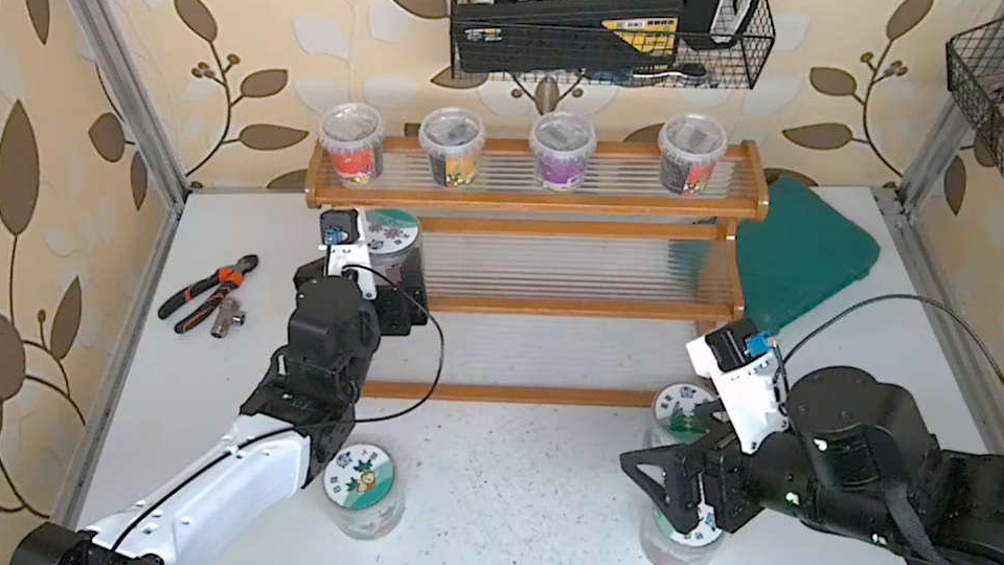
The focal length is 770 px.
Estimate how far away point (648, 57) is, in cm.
87.0
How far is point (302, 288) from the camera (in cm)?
65.9
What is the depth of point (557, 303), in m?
0.905
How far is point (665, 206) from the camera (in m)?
0.823
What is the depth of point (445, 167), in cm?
81.0
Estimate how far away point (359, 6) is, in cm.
101.6
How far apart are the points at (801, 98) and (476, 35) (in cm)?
54.5
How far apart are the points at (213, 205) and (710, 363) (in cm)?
92.7
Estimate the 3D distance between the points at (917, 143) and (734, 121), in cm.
29.2
